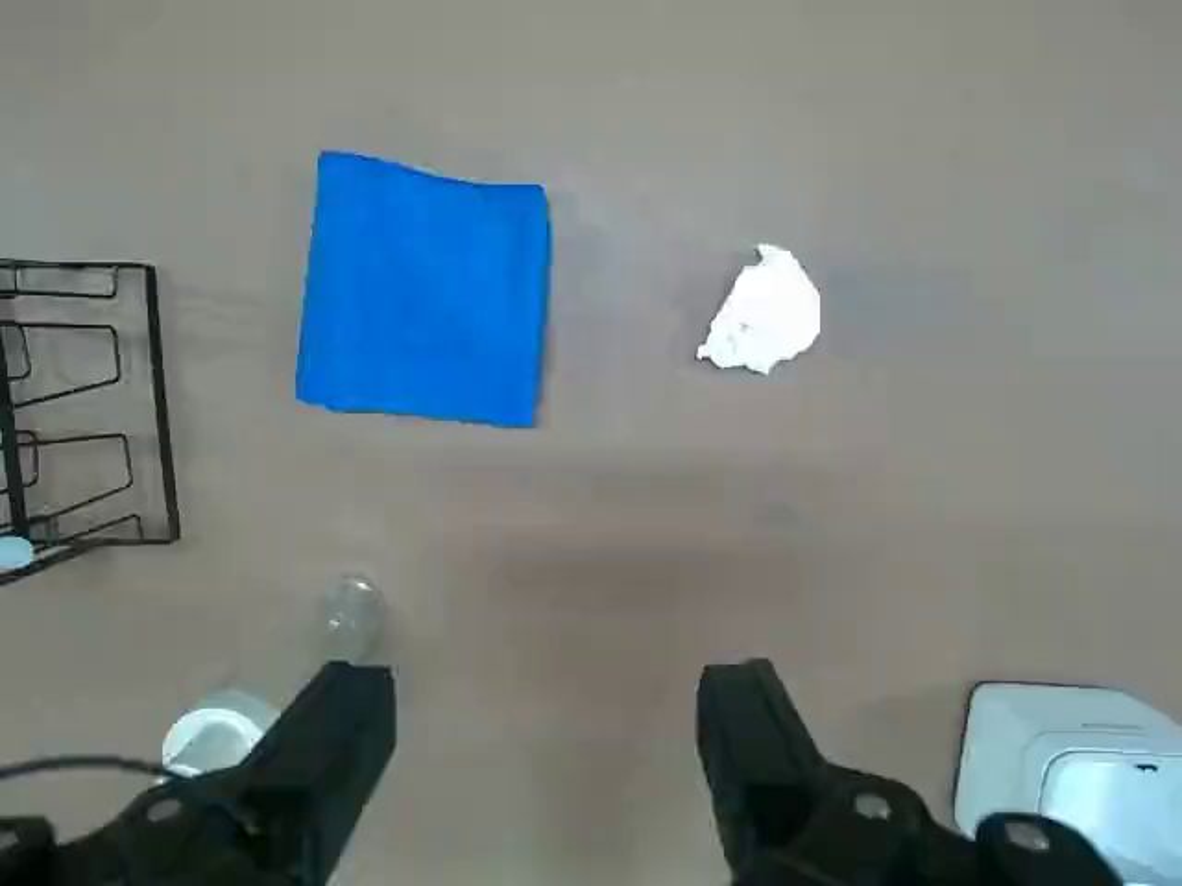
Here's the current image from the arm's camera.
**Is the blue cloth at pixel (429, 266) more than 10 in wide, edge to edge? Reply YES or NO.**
NO

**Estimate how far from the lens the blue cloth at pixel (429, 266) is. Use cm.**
roughly 53.5 cm

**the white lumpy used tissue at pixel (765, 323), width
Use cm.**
roughly 7.4 cm

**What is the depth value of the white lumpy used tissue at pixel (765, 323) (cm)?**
roughly 54.5 cm

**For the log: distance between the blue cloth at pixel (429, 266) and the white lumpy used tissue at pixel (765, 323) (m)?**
roughly 0.258 m

